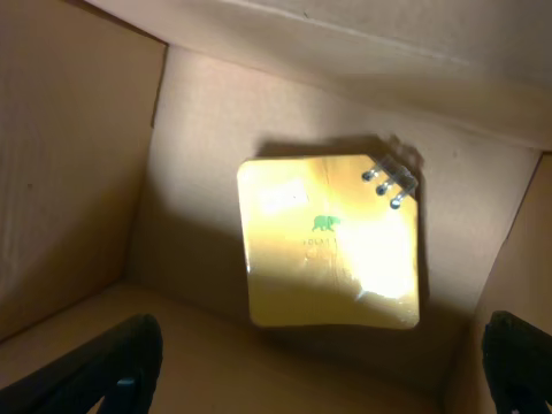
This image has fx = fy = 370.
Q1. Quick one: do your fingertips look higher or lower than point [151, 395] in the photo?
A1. higher

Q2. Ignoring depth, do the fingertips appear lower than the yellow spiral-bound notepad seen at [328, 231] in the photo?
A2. yes

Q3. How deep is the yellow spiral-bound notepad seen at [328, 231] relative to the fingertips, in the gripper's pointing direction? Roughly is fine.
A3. ~79 mm

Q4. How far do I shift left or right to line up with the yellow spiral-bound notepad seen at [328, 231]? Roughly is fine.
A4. 4 mm right

